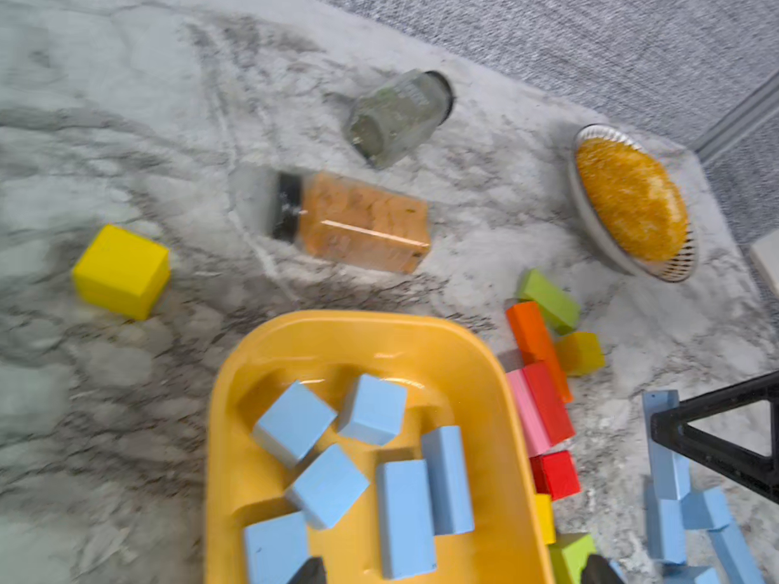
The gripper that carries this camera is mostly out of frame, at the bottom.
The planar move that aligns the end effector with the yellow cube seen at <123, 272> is 0.16 meters to the left and 0.02 meters up.
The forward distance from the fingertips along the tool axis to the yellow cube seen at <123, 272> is 0.14 meters.
